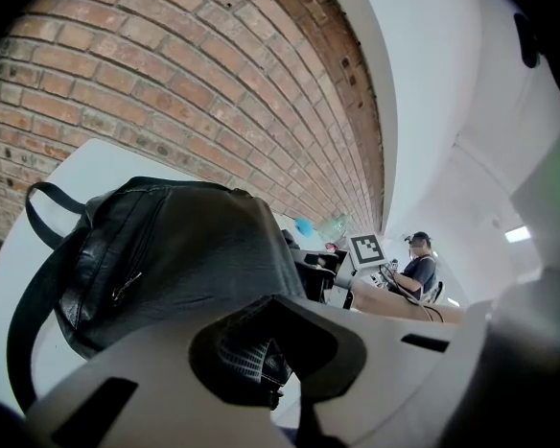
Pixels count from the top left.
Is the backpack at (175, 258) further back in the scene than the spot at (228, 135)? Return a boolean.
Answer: False
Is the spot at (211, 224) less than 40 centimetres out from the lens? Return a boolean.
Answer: True
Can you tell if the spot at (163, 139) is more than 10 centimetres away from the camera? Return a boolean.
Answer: True
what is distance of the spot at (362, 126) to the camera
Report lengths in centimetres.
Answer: 56.5 centimetres, roughly.
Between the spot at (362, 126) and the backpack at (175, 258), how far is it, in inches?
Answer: I get 32.7 inches.
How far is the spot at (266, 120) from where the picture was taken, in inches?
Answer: Depth: 15.4 inches.
